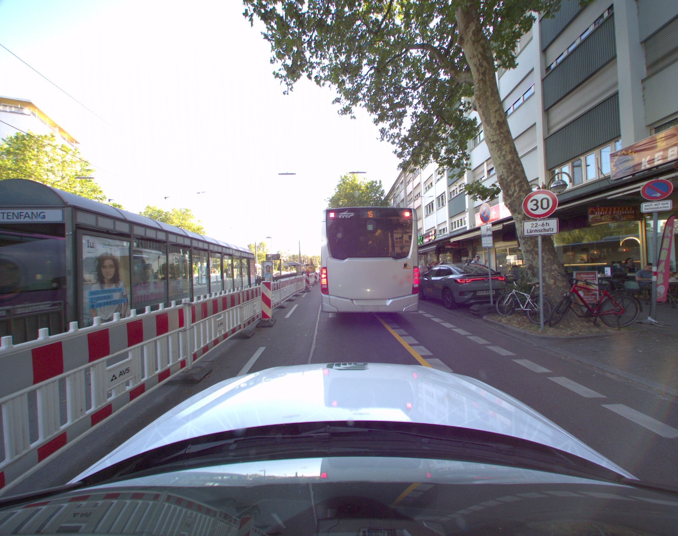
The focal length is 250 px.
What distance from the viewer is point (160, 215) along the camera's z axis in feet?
196

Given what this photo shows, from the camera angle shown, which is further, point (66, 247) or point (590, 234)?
point (590, 234)

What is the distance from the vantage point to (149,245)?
8955 millimetres

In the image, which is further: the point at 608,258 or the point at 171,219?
the point at 171,219

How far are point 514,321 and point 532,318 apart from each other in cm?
36

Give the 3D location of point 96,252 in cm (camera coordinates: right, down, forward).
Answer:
(-488, -26, 501)

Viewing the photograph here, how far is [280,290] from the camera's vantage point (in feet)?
33.0

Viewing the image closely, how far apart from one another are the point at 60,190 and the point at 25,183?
17.2 inches

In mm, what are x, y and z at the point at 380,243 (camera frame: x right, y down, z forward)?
(932, -573, 6362)

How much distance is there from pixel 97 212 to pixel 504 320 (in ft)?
30.8

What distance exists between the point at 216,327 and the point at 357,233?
371cm

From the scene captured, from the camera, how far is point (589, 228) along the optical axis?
12.0 metres

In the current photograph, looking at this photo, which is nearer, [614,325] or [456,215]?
[614,325]

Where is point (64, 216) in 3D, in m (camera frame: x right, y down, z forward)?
(-5.01, -0.89, 4.55)

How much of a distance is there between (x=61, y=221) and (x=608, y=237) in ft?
77.6

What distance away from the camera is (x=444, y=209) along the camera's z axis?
24.6 meters

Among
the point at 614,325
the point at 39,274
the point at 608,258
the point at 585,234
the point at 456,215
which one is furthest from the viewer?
the point at 456,215

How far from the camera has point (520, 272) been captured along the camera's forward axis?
668 cm

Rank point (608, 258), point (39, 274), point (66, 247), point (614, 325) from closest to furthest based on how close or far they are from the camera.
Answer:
point (66, 247), point (614, 325), point (39, 274), point (608, 258)

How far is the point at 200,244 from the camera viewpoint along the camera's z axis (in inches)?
371

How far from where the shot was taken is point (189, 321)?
362cm

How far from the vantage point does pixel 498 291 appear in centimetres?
826

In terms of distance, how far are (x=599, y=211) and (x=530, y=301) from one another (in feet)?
18.3
